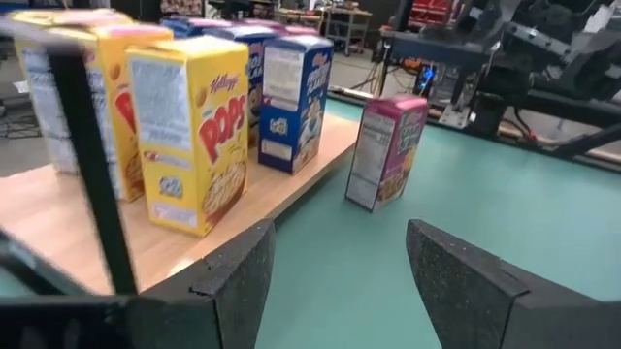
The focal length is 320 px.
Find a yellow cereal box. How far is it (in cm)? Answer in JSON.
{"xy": [188, 71], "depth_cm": 16.8}
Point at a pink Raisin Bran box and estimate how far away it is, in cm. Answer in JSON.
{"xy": [393, 120], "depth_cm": 30.4}
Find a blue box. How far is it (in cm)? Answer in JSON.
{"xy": [188, 27], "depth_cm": 30.7}
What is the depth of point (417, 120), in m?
0.338
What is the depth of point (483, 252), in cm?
7.8
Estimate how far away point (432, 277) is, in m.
0.086
